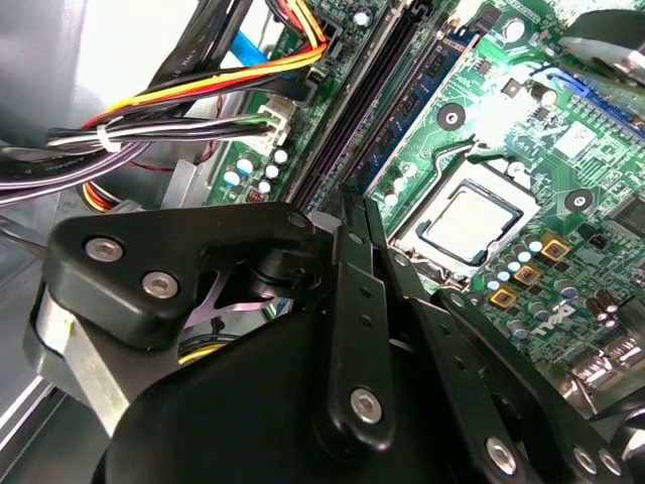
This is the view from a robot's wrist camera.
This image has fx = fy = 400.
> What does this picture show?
A black robotic hand reaches over a green computer circuit board inside a metal case, with bundles of coloured cables at the upper left.
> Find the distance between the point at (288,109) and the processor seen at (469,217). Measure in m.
0.10 m
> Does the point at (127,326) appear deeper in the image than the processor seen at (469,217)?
No
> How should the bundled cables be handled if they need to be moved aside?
Ease the whole bundle aside gently, without tugging on the wires or straining their connectors.
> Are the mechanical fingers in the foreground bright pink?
No, they're black.
